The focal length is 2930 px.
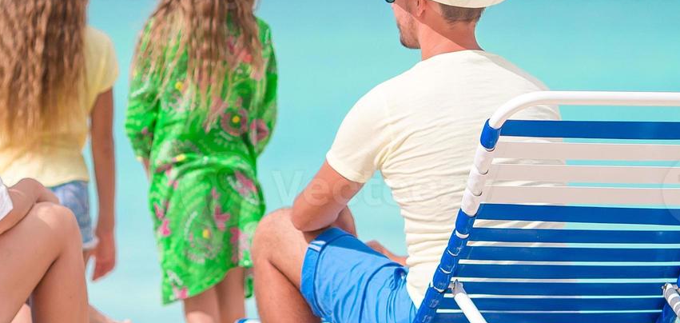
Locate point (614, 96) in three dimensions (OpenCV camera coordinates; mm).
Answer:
(555, -132, 5964)

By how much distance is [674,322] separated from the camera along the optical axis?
6932 mm

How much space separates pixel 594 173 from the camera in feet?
21.0

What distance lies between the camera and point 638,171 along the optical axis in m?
6.39

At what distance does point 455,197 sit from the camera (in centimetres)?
665

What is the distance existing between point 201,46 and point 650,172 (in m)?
3.08

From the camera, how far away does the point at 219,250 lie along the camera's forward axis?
9.57 meters

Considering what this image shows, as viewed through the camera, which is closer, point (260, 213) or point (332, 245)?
point (332, 245)

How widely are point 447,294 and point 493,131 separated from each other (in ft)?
2.14

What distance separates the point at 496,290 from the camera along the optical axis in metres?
6.62

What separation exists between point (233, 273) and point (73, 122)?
88 centimetres

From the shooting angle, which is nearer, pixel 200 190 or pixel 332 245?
pixel 332 245

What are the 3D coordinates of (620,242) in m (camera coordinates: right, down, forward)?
(0.63, 0.18, 6.61)

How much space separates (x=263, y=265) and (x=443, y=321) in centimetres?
87

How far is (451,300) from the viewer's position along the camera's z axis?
6.64 meters

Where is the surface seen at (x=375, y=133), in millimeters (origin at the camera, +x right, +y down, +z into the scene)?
(82, -63, 6699)

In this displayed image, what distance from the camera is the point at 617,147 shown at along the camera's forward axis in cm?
631

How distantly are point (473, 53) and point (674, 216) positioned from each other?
25.9 inches

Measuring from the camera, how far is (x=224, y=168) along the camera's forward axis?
31.1 ft

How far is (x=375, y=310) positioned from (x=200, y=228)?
104 inches
